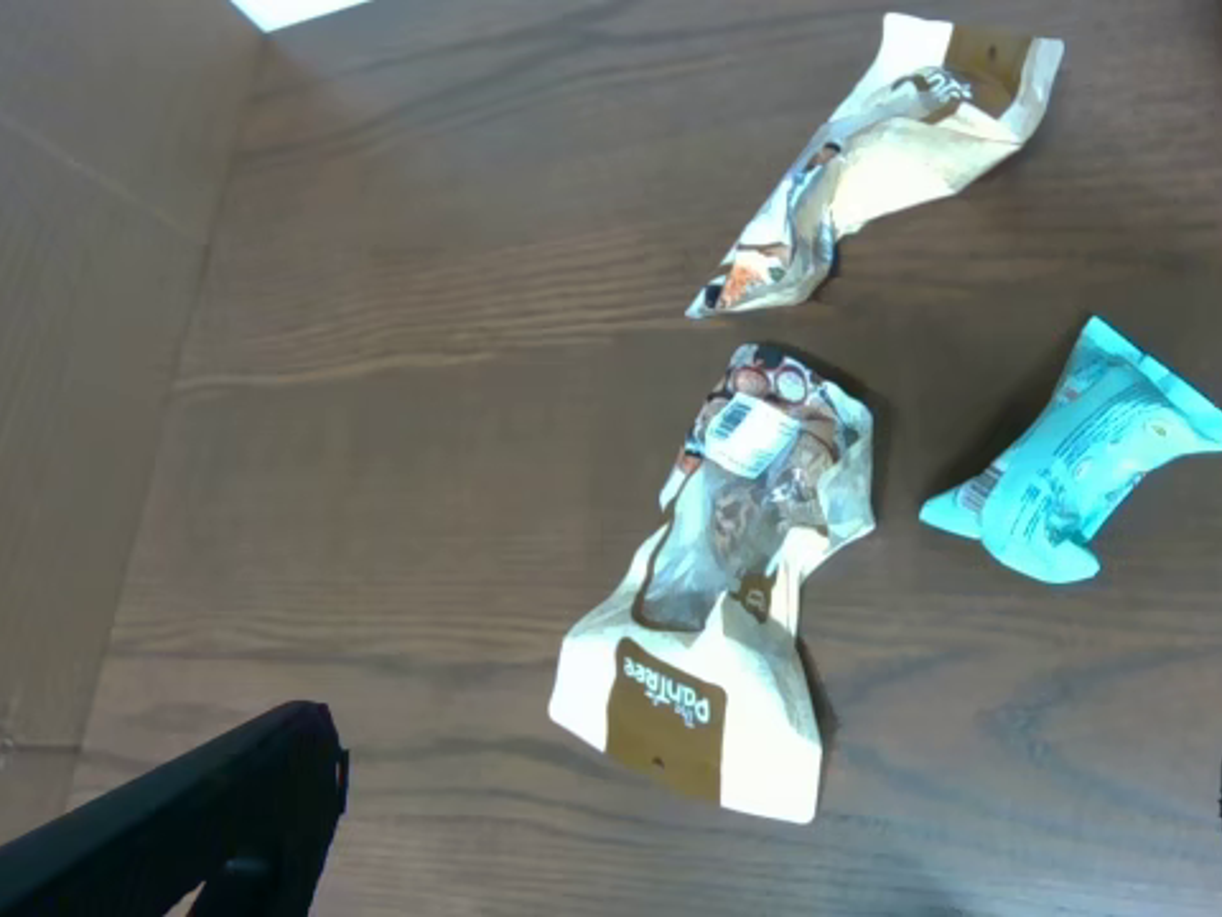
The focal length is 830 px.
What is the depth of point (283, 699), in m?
0.500
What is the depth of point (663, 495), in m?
0.453
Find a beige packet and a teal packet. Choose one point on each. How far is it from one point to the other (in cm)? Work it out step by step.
Beige packet: pixel (683, 689), depth ≈ 37.6 cm
Teal packet: pixel (1129, 419), depth ≈ 34.8 cm
Gap across the image ≈ 22.5 cm
Depth gap = 37.6 − 34.8 = 2.8 cm
Distance = √(gap across the image² + depth gap²) = √(22.5² + 2.8²) = 22.7 cm
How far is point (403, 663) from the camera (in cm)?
48.0
